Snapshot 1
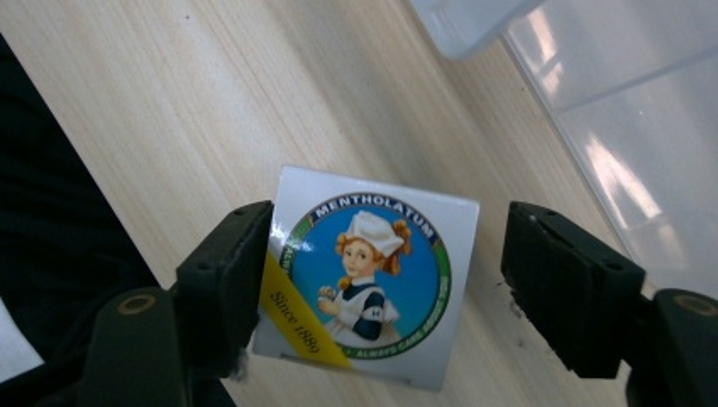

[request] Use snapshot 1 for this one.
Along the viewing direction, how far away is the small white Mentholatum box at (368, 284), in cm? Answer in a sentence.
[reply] The small white Mentholatum box at (368, 284) sits about 10.2 centimeters away.
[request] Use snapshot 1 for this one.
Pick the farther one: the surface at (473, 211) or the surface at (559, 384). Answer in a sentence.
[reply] The surface at (559, 384) is the farther one.
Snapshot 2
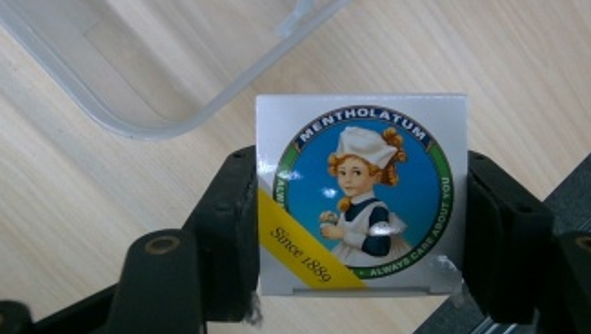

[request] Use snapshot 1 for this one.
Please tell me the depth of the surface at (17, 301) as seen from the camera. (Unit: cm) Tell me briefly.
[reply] 17.8 centimeters from the camera.
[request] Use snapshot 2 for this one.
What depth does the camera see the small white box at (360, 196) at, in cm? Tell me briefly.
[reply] Around 8.4 centimeters.
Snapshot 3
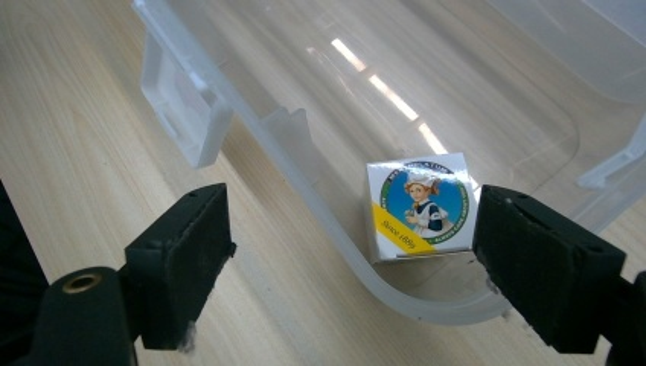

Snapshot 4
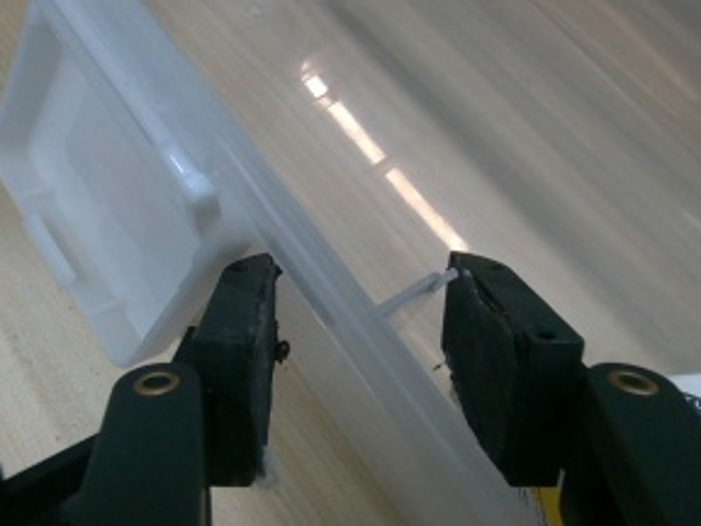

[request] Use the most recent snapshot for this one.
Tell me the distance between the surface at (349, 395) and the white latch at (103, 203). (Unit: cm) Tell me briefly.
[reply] Approximately 9.3 centimeters.
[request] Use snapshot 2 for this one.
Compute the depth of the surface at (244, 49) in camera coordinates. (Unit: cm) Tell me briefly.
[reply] About 27.8 centimeters from the camera.
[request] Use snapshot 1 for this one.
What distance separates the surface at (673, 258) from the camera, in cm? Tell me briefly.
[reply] Roughly 14.1 centimeters from the viewpoint.
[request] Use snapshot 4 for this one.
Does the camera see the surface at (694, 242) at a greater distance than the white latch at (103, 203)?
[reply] yes
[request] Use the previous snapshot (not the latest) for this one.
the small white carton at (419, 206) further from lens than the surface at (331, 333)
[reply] no
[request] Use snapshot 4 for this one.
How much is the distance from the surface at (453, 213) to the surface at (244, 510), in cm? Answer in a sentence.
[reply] The distance is about 12.1 centimeters.
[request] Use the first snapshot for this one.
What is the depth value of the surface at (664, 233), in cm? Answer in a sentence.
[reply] The camera is 14.0 centimeters from the surface at (664, 233).
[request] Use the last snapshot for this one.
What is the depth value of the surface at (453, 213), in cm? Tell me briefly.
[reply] Depth: 19.6 centimeters.
